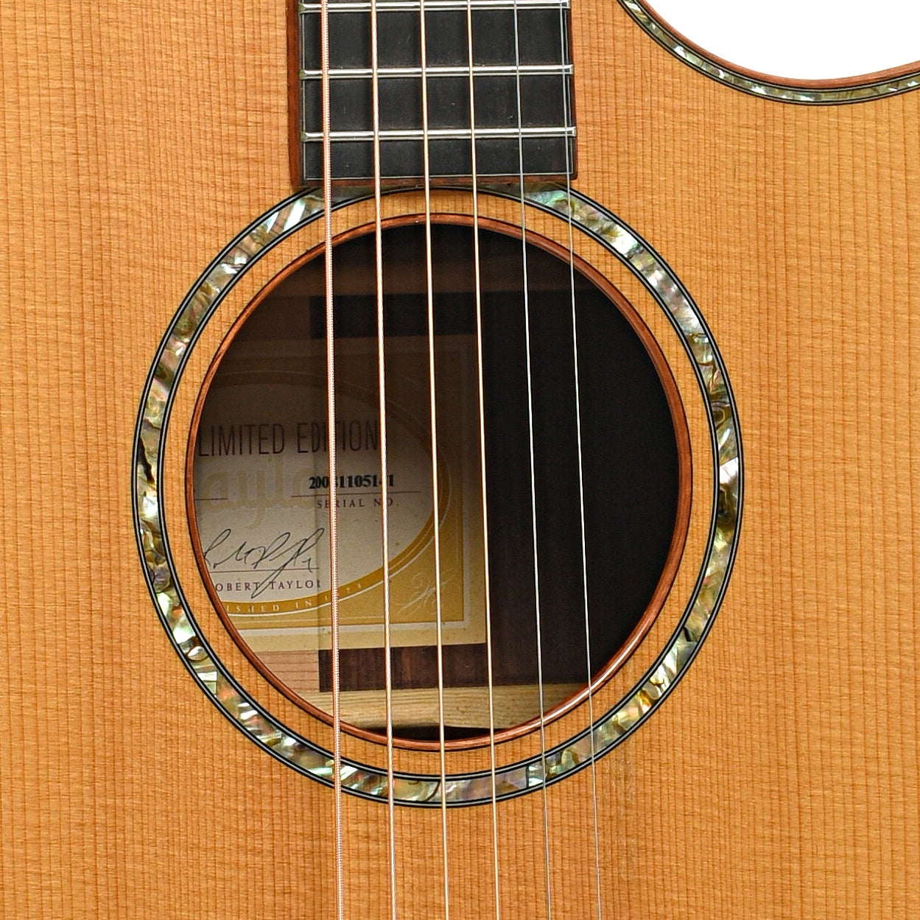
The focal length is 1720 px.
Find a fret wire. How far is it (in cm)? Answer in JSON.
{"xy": [440, 134], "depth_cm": 33.2}
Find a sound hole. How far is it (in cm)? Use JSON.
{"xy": [521, 484], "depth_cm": 35.9}
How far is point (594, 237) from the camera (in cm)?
33.7
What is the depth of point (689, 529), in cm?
33.9
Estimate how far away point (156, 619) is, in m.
0.33
